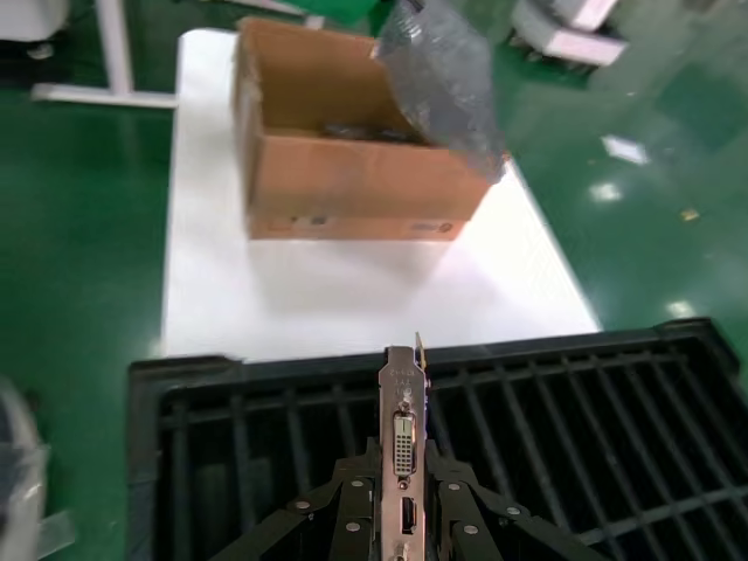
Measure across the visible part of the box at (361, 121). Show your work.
Real size ≈ 28.8 cm
Endpoints: (360, 239), (362, 38)
Size in pixels = √((362 − 360)² + (239 − 38)²) = 201 px
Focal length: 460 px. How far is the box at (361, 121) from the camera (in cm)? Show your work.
Depth = focal length × real size ÷ size in pixels = 460 × 28.8 ÷ 201 = 65.9 cm
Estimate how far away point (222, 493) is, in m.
0.393
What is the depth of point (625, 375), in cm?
48.0
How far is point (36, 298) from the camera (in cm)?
115.5
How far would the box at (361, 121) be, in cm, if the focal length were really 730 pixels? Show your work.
Depth = focal length × real size ÷ size in pixels = 730 × 28.8 ÷ 201 = 104.6 cm
